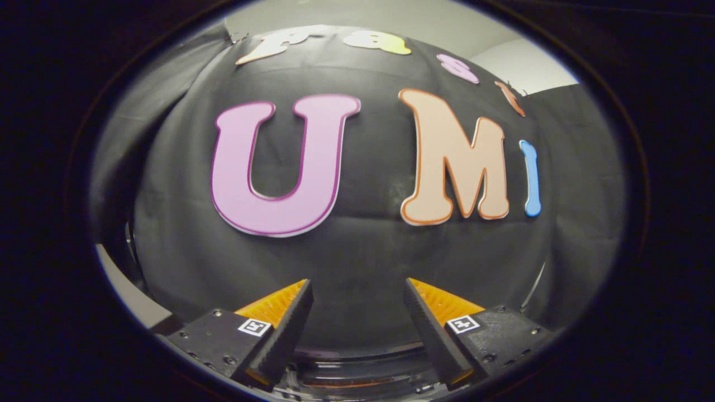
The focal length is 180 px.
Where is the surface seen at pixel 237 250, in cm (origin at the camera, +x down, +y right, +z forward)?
(9.3, -23.9, 28.2)

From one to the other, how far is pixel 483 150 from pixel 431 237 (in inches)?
10.89

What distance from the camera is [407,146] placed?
320 mm

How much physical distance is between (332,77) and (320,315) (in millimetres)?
575

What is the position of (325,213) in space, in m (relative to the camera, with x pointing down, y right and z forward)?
(0.010, -0.059, 0.292)

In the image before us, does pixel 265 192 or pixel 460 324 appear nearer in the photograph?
pixel 460 324

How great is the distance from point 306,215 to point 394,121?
260 mm

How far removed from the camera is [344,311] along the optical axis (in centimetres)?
30.2

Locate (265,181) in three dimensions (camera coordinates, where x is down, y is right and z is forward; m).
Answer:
(-0.052, -0.167, 0.280)

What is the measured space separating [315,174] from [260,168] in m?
0.102

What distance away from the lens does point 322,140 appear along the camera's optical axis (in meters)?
0.289

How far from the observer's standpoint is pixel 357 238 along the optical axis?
31.0 cm

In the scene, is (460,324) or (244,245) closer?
(460,324)

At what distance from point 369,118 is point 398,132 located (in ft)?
0.210

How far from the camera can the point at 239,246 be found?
0.282m

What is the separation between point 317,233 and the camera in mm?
300

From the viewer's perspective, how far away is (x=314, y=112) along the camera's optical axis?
11.25 inches

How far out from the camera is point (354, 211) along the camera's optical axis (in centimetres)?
30.8

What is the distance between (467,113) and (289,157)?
1.436 ft

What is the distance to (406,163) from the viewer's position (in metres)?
0.320

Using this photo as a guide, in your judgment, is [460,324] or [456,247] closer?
[460,324]
